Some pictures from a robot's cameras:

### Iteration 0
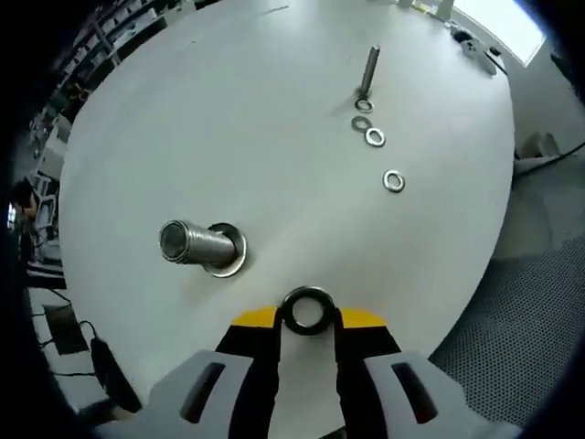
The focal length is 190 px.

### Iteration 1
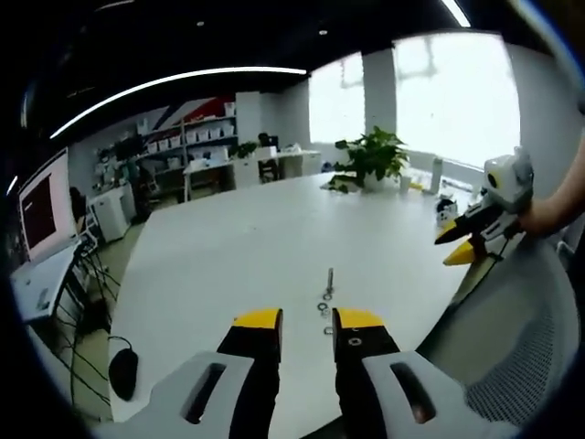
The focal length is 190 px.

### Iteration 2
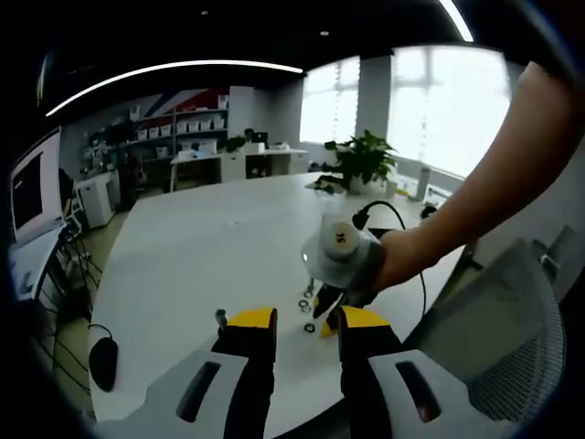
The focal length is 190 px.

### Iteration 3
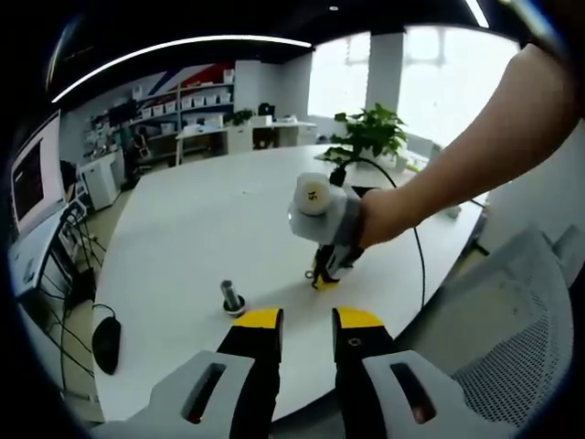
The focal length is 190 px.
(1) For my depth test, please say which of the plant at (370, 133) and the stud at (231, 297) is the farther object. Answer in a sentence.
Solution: The plant is the more distant one.
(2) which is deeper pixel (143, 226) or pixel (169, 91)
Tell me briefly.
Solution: Farther: pixel (169, 91)
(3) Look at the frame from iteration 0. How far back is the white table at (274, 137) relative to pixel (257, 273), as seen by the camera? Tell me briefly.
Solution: Estimated 0.021 m.
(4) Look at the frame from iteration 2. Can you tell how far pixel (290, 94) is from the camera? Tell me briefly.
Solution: Looks like 4.238 m.
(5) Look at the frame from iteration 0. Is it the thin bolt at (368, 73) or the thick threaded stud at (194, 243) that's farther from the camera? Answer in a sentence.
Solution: The farther one is the thin bolt.
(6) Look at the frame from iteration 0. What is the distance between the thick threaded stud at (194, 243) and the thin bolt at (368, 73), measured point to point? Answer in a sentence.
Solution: It's about 0.185 m.
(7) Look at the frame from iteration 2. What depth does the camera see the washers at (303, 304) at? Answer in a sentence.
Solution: It's 0.347 m away.
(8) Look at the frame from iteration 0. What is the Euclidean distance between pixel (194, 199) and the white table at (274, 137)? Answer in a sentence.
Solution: The distance is about 0.084 m.
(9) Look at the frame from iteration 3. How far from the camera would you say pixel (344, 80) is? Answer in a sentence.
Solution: Pixel (344, 80) sits about 2.833 m away.
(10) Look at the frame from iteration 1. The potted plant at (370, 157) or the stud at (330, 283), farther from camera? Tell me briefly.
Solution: The potted plant, I'd say.
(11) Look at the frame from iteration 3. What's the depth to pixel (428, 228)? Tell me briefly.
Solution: Estimated at 0.518 m.
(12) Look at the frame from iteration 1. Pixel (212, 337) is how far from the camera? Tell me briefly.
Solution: 0.271 m or so.
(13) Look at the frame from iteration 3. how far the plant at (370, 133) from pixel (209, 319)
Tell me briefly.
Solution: About 0.964 m apart.
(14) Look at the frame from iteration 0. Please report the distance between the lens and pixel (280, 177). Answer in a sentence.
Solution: It's roughly 0.141 m from the lens.
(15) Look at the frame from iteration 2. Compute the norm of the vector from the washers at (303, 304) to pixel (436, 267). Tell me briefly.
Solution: Approximately 0.394 m.
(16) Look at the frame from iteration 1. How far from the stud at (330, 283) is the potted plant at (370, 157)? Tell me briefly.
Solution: Looks like 0.749 m.
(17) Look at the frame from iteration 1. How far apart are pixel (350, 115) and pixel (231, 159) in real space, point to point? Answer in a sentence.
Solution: It's about 2.287 m.
